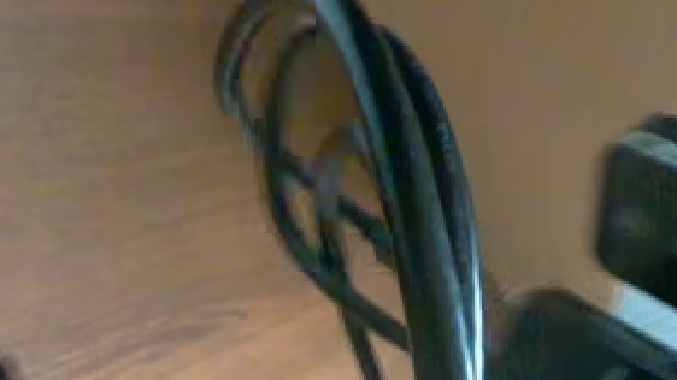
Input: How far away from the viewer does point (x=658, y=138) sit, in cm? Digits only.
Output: 19.3
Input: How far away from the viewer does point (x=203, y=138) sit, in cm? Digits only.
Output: 69.8
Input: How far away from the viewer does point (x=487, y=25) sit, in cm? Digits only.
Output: 87.2
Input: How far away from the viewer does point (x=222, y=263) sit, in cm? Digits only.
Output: 63.9
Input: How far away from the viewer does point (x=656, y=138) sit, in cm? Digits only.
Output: 19.3
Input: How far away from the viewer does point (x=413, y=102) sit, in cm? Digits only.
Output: 9.0
